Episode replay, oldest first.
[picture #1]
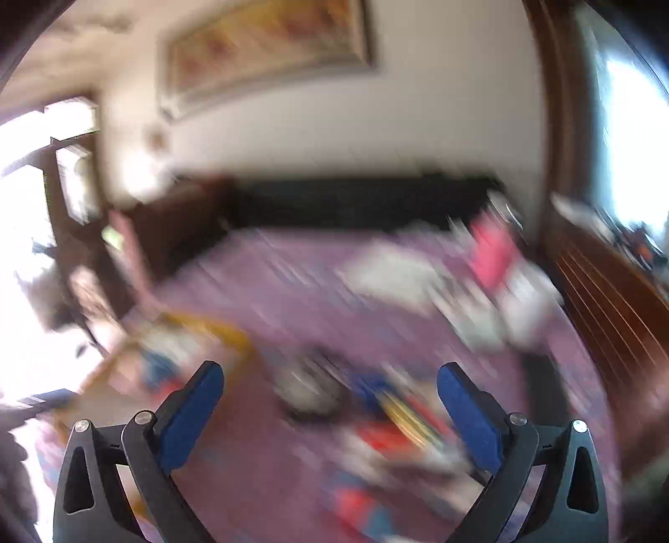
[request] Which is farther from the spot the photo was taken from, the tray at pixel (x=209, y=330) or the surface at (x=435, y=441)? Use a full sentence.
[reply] Between the tray at pixel (x=209, y=330) and the surface at (x=435, y=441), the more distant from the lens is the tray at pixel (x=209, y=330).
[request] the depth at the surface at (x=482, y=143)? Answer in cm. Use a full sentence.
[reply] In this image, the depth of the surface at (x=482, y=143) is roughly 126.4 cm.
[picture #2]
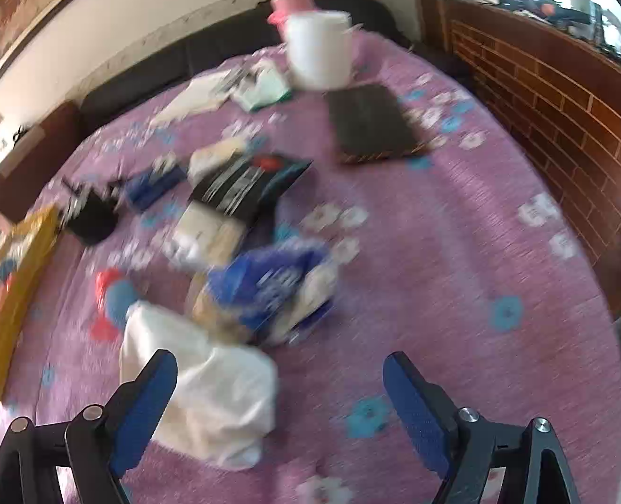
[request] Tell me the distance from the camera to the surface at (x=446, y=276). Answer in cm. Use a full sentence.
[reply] Measured from the camera, the surface at (x=446, y=276) is 16.2 cm away.
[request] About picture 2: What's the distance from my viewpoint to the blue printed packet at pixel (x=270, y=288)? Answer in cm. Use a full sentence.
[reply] The camera is separated from the blue printed packet at pixel (x=270, y=288) by 15.0 cm.
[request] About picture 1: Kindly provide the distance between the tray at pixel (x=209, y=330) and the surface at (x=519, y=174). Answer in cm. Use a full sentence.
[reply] The estimated distance from the surface at (x=519, y=174) to the tray at pixel (x=209, y=330) is 192.1 cm.
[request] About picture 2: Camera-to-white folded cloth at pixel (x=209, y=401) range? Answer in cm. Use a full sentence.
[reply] Seen from the camera, the white folded cloth at pixel (x=209, y=401) lies at a depth of 11.8 cm.
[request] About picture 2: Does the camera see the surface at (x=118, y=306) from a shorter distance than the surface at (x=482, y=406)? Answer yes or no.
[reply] No.
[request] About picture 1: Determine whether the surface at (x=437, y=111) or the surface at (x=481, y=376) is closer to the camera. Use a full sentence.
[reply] In the depth comparison of the surface at (x=437, y=111) and the surface at (x=481, y=376), the closer one is the surface at (x=481, y=376).
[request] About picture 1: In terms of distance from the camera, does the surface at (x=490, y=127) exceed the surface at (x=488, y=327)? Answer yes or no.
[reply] Yes.
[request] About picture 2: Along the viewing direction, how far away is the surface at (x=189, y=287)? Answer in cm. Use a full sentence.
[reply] The range from the camera to the surface at (x=189, y=287) is 20.0 cm.
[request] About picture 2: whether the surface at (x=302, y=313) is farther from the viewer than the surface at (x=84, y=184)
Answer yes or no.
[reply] No.
